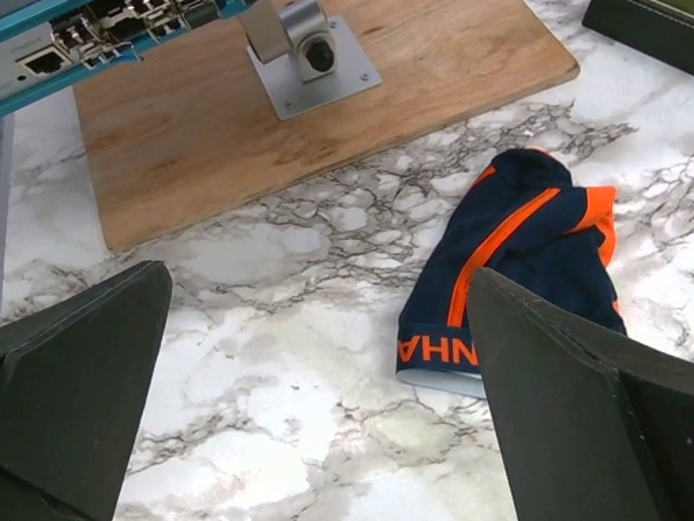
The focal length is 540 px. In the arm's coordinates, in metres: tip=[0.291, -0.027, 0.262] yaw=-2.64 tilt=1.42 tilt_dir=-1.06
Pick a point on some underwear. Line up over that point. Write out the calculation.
Underwear: at (536, 228)
Where the gripper would land: (352, 431)
Gap right in the image ≈ 0.132 m
Gap up in the image ≈ 0.117 m
Image right, in the arm's axes = (cos(yaw), sin(yaw)) = (cos(-2.64), sin(-2.64)) = (-0.877, -0.481)
Image up, in the arm's axes = (-sin(yaw), cos(yaw)) = (0.481, -0.877)
Move = gap right × image right + gap up × image up = 0.132 × (-0.877, -0.481) + 0.117 × (0.481, -0.877) = (-0.059, -0.166) m
New position = tip + move = (0.291, -0.027) + (-0.059, -0.166) = (0.232, -0.193) m
Distance to move = √((-0.059)² + (-0.166)²) = 0.176 m
Lined up before the move (within 0.02 m)? 0.176 ≥ 0.02, so no
